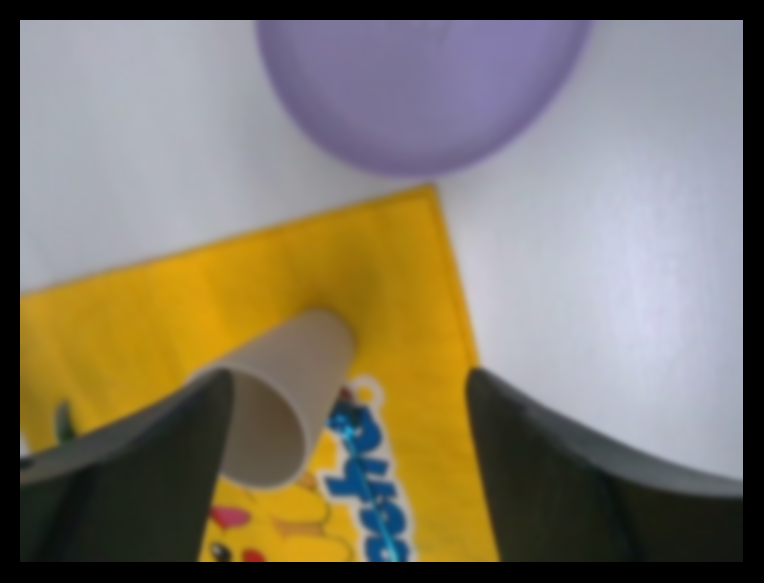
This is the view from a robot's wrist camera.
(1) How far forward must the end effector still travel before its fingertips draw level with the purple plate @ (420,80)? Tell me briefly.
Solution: 220 millimeters more.
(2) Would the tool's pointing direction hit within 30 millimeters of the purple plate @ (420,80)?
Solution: no
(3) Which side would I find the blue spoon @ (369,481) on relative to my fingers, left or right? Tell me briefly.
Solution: Right for the blue spoon @ (369,481).
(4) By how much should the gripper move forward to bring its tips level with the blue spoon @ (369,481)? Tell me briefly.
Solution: Around 72 millimeters forward.
